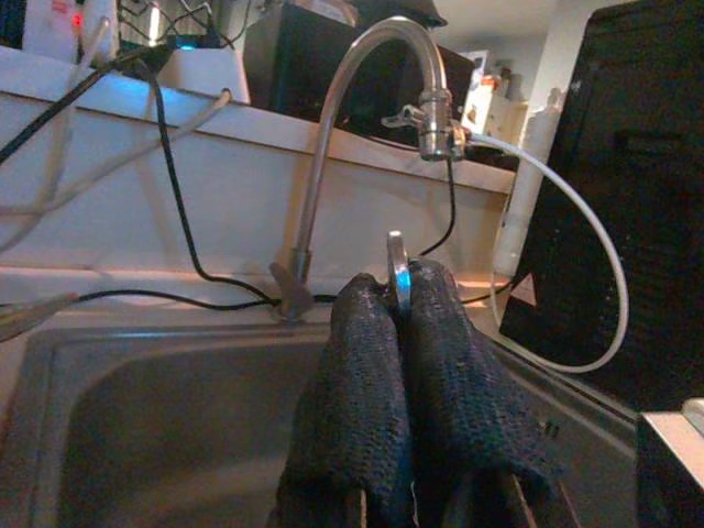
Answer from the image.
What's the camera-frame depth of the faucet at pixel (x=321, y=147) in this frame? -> Roughly 0.487 meters.
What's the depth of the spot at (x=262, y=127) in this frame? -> Roughly 0.472 meters.
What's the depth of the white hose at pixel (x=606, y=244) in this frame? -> Roughly 0.414 meters.
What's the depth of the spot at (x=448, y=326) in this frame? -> Roughly 0.074 meters.
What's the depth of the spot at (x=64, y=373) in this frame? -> Roughly 0.355 meters.
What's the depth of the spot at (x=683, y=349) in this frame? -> Roughly 0.453 meters.
